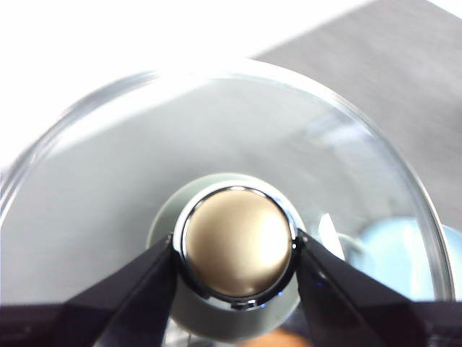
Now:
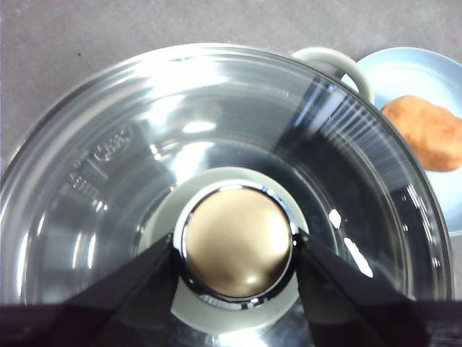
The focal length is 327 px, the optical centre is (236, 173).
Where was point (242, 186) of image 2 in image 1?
moved
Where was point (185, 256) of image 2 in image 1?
moved
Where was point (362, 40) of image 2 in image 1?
[389, 209]
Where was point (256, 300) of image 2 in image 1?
moved
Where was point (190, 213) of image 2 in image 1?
moved
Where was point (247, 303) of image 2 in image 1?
moved
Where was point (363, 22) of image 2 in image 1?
[390, 197]
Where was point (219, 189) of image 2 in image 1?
moved
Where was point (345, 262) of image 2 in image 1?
on the gripper
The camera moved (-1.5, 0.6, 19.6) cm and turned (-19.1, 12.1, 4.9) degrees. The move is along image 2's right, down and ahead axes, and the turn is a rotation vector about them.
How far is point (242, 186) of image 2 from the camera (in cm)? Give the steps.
Match in image 1: it moved, so can't triangulate
Depth ≈ 11.3 cm
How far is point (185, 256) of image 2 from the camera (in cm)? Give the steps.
Match in image 1: it moved, so can't triangulate
Depth ≈ 10.7 cm
